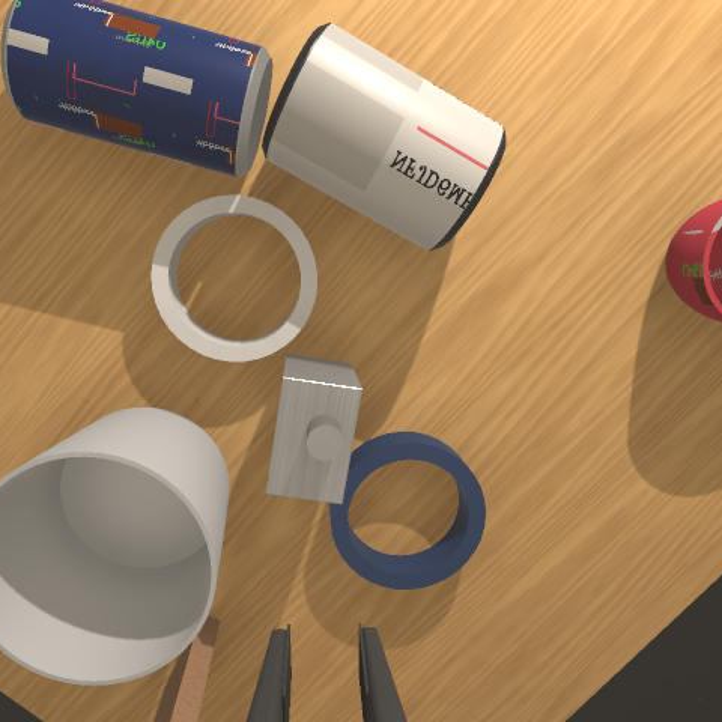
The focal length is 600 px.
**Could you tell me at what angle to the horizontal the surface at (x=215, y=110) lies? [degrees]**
16°

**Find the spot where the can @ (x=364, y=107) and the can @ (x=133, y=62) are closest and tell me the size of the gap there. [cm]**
0.5 cm

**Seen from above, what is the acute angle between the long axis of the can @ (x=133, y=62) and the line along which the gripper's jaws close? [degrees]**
15°

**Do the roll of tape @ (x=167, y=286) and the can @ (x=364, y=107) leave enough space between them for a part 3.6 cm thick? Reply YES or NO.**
NO

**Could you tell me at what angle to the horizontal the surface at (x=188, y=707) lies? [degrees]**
90°

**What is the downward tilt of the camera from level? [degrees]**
79°

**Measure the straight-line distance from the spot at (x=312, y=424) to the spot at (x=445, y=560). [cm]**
14.9 cm

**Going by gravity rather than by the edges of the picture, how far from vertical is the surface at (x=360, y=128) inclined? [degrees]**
79°

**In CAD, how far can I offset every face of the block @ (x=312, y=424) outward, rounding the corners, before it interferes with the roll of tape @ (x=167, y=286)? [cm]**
0.7 cm

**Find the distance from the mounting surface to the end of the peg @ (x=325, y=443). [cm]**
1.9 cm

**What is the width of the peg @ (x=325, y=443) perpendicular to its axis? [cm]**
1.8 cm

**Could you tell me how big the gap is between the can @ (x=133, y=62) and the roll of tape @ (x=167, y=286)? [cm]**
1.0 cm

